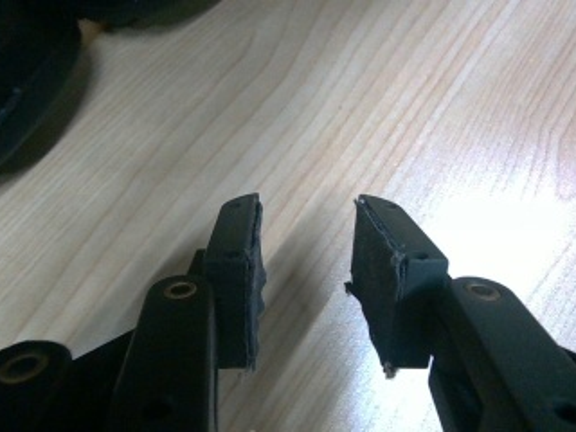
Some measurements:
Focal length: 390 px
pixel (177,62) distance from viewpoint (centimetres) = 15.0
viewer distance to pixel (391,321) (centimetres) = 7.7
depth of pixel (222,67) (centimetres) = 15.0
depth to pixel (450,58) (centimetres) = 15.8
